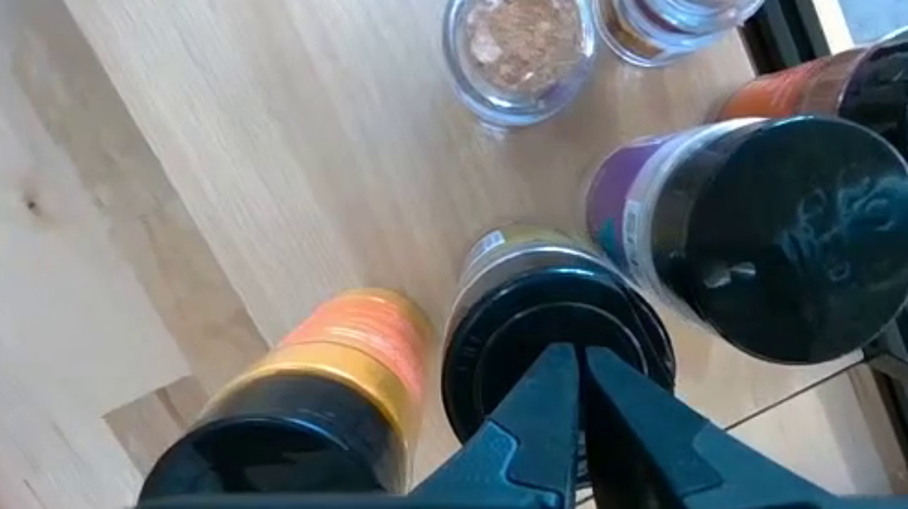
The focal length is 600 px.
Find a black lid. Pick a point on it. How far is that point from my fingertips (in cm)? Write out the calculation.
Where the fingertips would meet: at (580, 368), depth ≈ 10.9 cm
Black lid: at (788, 220), depth ≈ 10.0 cm
Forward = object depth - fingertip depth = 10.0 - 10.9 = -0.9 cm
Right of the fingertips ≈ 3.4 cm
Down from the fingertips ≈ -2.6 cm
Straight-line distance = sqrt(forward^2 + right^2 + down^2) = sqrt((-0.9)^2 + 3.4^2 + (-2.6)^2) = 4.4 cm
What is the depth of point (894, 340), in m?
0.26
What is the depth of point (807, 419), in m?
0.28
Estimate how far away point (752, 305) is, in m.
0.10
